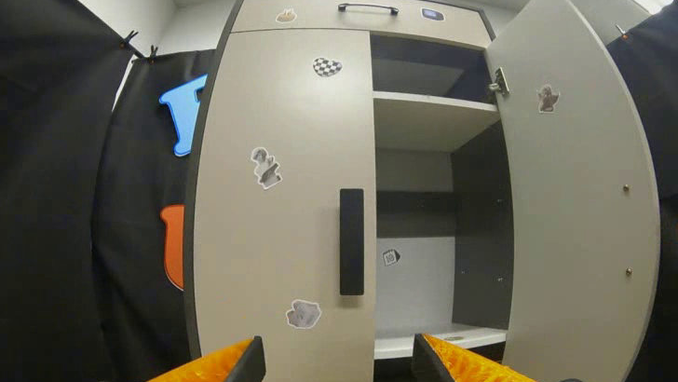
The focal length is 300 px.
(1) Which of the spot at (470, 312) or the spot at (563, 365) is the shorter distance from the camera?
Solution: the spot at (563, 365)
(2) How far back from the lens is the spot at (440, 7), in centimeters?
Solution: 48.0 cm
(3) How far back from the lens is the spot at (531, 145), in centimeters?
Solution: 36.4 cm
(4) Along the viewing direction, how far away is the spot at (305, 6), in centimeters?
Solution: 46.2 cm
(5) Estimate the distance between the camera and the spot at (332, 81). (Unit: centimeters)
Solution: 41.8 cm
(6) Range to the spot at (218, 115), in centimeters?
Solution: 39.4 cm
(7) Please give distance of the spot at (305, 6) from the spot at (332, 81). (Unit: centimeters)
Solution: 22.7 cm
